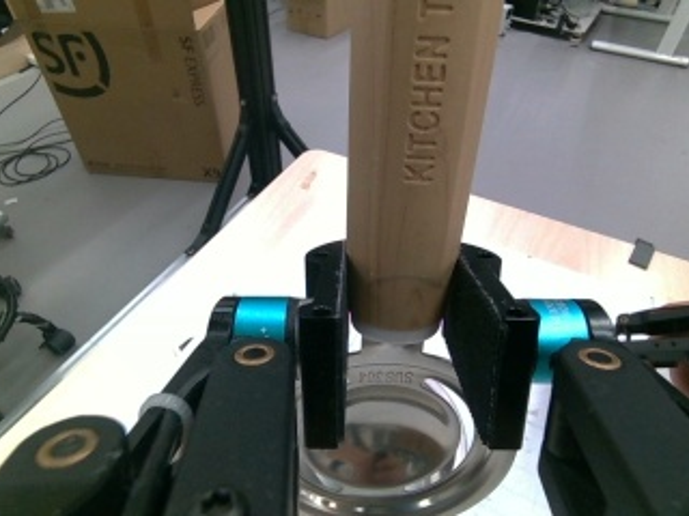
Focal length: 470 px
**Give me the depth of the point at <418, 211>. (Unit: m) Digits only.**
0.09

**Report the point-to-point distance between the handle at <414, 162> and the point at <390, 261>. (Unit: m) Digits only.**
0.02

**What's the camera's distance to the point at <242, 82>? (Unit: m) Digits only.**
1.33

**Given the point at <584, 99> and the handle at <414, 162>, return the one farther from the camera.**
point at <584, 99>

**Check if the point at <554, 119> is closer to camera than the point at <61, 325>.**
No

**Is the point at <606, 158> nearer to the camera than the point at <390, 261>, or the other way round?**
point at <390, 261>

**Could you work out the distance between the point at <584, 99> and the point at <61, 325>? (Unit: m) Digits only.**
2.32

